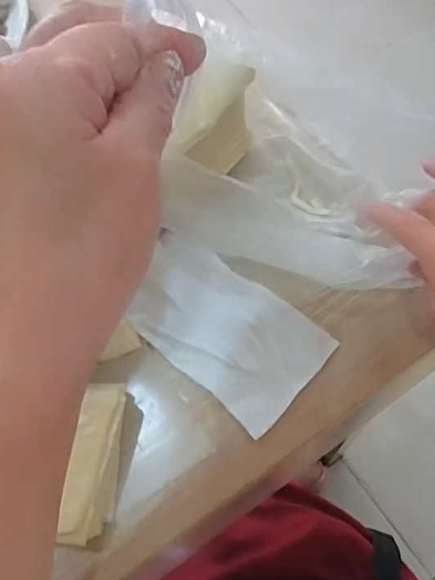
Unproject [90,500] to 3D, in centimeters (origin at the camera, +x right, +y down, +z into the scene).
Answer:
(-7.7, 13.1, 31.2)

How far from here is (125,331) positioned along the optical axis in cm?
37.8

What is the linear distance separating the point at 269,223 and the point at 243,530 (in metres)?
0.316

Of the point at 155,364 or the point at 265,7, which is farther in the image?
the point at 265,7

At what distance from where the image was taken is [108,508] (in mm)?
328

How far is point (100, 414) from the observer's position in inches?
13.04

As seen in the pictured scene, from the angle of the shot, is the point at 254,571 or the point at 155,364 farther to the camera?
the point at 254,571

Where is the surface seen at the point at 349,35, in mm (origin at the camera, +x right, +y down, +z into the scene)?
(440, -817, 1741)

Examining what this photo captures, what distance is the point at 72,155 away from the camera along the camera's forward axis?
0.164 meters

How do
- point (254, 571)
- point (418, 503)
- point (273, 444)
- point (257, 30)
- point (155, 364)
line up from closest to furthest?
point (273, 444) → point (155, 364) → point (254, 571) → point (418, 503) → point (257, 30)

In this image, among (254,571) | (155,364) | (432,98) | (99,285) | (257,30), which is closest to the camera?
(99,285)

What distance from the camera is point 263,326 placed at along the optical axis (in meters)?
0.373

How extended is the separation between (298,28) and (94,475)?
1815 millimetres

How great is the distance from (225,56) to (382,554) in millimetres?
1741

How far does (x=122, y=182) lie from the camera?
0.568 feet

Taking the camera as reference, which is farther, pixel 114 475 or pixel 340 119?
pixel 340 119

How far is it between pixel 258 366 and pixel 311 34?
1.721 m

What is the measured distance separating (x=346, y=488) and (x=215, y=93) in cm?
90.8

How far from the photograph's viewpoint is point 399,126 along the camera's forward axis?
1.718m

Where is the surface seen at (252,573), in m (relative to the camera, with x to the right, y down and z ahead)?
(0.033, 0.277, 0.464)

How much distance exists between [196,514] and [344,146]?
1719 millimetres

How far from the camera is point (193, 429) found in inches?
13.84

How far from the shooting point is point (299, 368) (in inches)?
14.04
